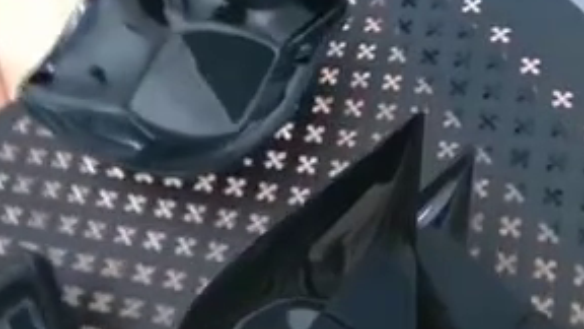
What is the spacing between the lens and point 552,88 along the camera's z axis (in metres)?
0.210

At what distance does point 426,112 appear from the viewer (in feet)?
0.715

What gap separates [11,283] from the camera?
208 millimetres

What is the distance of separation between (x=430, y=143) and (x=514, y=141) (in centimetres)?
2.7

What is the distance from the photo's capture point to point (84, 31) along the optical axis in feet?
0.746

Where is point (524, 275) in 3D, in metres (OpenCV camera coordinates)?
(0.068, 0.032, 0.190)

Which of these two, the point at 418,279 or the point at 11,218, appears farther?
the point at 11,218

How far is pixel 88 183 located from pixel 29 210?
0.023 meters

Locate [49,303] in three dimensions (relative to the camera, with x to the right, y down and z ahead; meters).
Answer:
(-0.071, 0.041, 0.203)

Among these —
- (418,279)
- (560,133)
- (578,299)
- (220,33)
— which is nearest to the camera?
(418,279)

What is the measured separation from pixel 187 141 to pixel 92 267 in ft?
0.184

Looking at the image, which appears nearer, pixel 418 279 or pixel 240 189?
pixel 418 279

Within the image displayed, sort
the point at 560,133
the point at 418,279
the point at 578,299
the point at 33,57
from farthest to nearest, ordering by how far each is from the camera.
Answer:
the point at 33,57, the point at 560,133, the point at 578,299, the point at 418,279

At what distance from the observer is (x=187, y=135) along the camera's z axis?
8.35 inches

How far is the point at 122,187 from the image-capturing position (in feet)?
0.772

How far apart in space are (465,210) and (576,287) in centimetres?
4.1

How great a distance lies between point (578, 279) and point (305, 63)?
104 millimetres

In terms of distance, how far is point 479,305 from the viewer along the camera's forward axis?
0.248ft

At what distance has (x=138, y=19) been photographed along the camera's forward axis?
0.231 m

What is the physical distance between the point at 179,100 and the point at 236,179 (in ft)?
0.106

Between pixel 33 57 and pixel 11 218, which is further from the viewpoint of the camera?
pixel 33 57

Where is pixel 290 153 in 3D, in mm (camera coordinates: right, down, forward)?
(0, -4, 225)

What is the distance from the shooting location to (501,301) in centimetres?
7.7
